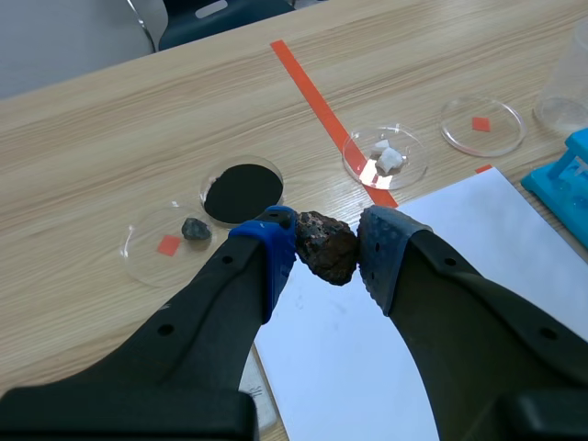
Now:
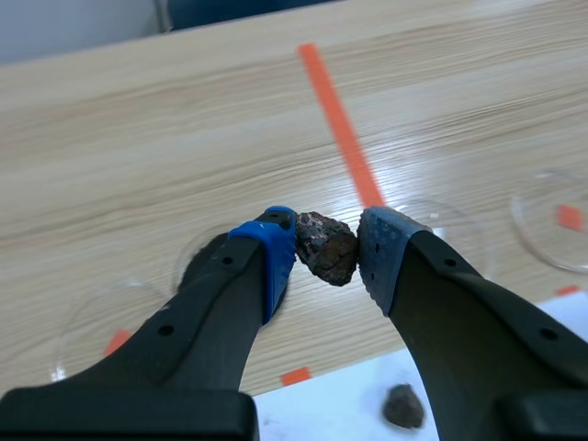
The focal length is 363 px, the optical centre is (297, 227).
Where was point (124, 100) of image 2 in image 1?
[144, 95]
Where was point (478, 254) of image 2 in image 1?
[418, 155]
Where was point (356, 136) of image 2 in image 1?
[322, 94]
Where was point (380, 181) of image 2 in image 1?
[343, 120]
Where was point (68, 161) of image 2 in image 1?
[109, 139]
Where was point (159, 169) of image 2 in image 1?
[178, 134]
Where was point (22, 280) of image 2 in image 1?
[90, 216]
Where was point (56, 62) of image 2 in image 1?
[87, 77]
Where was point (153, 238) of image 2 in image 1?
[182, 177]
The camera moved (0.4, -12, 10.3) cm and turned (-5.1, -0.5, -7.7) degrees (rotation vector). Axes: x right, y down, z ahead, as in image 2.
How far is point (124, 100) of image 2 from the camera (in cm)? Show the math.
Same point in image 1: (144, 95)
Lens distortion: small
With the camera's turn undone = (144, 95) rotated by (5.1, 0.5, 7.7) degrees = (164, 38)
Disparity in y = 38 - 100 = -62 px
Pixels from centre = 38 - 227 = -189 px
Depth = (focal length · move down - pixels from centre · move ahead) / disparity = (363 · (-12) - (-189) · 10.3) / (-62) = (-4356 - (-1946.7)) / (-62) = -2409.3 / (-62) = 38.9 cm
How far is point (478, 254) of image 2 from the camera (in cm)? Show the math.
Same point in image 1: (418, 155)
Lens distortion: small
With the camera's turn undone = (418, 155) rotated by (5.1, 0.5, 7.7) degrees = (435, 138)
Disparity in y = 138 - 254 = -116 px
Pixels from centre = 138 - 227 = -89 px
Depth = (focal length · move down - pixels from centre · move ahead) / disparity = (363 · (-12) - (-89) · 10.3) / (-116) = (-4356 - (-916.7)) / (-116) = -3439.3 / (-116) = 29.6 cm
